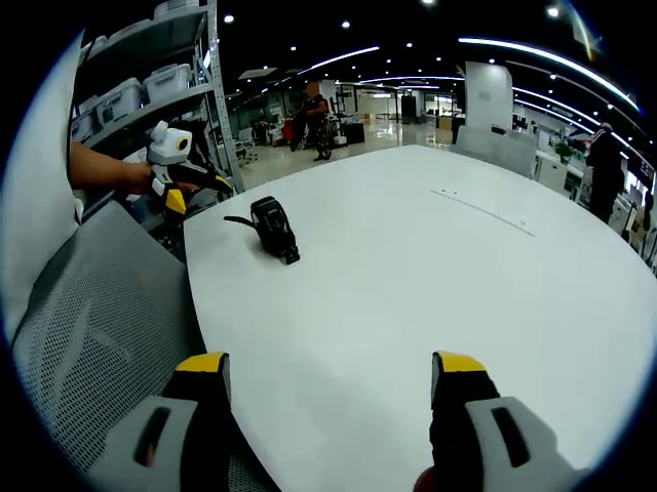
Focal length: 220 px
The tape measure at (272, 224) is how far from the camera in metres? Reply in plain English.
Around 0.33 m.
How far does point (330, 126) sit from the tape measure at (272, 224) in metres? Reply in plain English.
approx 4.66 m
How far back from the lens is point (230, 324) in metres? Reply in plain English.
Around 0.25 m.
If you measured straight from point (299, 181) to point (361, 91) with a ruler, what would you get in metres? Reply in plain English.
They're about 6.29 m apart.
